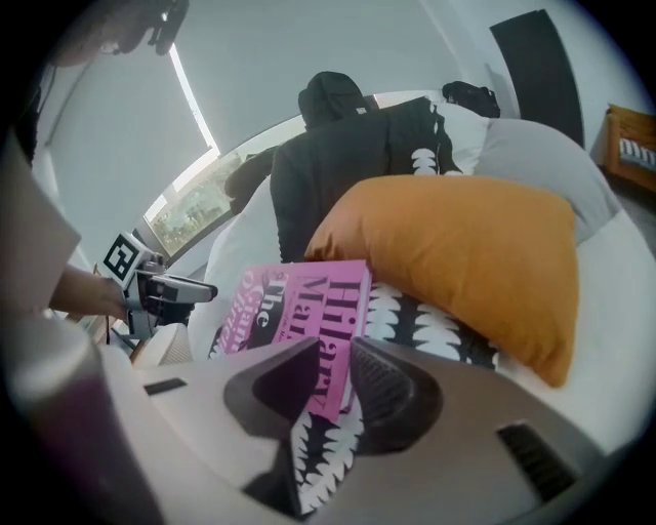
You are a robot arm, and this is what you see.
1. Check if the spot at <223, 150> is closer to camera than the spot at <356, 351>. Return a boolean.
false
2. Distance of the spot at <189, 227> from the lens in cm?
64.8 cm
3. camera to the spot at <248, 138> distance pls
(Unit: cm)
52.9 cm
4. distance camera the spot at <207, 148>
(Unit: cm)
49.1 cm
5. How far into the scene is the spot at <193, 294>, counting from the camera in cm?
18.7 cm
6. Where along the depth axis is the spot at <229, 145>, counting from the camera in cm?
51.6 cm
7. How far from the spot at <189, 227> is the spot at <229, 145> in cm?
47.3 cm
